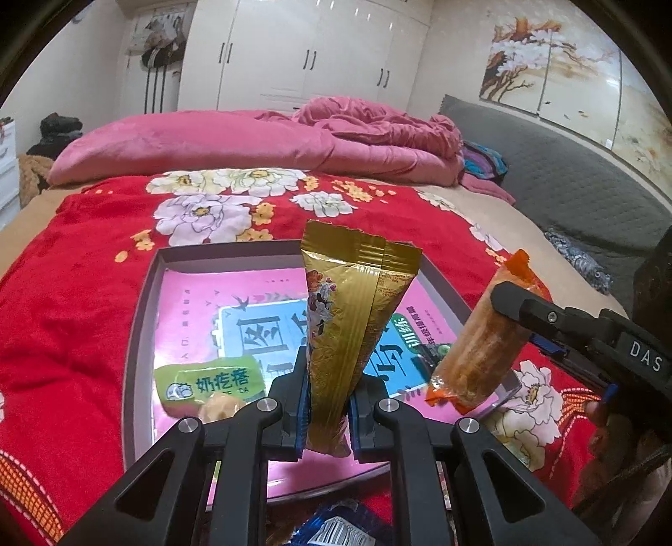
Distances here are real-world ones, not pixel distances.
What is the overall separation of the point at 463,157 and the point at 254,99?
6.263 feet

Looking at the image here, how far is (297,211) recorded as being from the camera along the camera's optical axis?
1.156 feet

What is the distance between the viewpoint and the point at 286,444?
2.55 inches

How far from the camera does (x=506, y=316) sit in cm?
11.6

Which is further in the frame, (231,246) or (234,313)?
(231,246)

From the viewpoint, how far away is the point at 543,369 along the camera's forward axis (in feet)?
0.715

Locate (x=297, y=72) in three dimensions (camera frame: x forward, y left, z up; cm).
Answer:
(180.6, 31.5, 203.6)

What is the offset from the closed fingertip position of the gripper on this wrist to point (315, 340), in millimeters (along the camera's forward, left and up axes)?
(-46, 5, 17)

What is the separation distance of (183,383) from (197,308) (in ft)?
0.268

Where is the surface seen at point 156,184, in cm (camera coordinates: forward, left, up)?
(36.8, 32.0, 18.9)

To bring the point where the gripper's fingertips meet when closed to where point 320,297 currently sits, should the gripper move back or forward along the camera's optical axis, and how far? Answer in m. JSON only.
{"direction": "back", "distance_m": 0.049}

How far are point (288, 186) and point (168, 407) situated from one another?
1.312 ft

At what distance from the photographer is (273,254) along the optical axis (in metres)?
0.272

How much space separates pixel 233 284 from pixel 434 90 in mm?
2823

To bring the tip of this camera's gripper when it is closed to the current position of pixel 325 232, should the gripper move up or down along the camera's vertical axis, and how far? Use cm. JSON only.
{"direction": "up", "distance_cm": 5.3}

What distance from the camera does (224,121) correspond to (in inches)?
20.31

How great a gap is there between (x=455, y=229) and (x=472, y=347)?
1.296 ft

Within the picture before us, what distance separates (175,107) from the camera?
1.992 meters

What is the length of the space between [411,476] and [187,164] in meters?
0.592

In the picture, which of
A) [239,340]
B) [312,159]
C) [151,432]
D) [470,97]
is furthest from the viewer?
[470,97]

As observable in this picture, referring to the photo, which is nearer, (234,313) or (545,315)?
(545,315)

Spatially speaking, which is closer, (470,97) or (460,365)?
(460,365)

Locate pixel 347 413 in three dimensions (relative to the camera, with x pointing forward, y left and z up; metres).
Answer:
(0.089, -0.006, -0.047)

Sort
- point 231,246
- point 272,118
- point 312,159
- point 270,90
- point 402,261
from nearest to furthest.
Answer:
point 402,261, point 231,246, point 312,159, point 272,118, point 270,90

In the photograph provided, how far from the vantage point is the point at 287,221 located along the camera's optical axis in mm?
340

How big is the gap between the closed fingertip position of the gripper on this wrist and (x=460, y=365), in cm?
7.6

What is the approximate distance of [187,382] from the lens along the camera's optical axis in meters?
0.147
